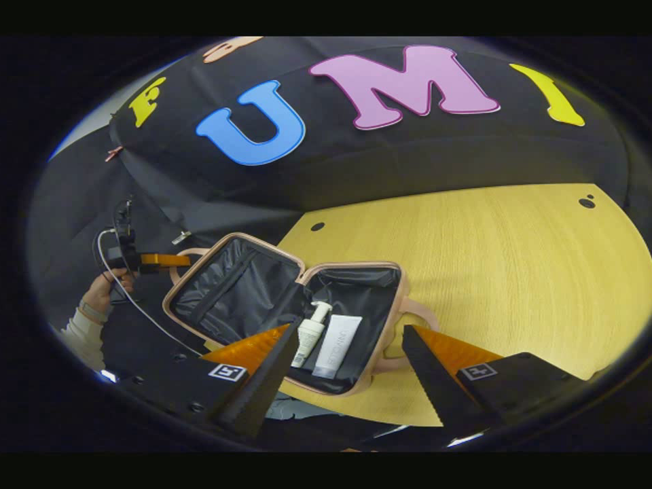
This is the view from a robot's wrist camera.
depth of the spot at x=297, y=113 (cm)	42.4
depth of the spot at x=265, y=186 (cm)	67.1
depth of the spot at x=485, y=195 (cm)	43.4
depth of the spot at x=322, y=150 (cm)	53.2
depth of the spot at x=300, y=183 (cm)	65.4
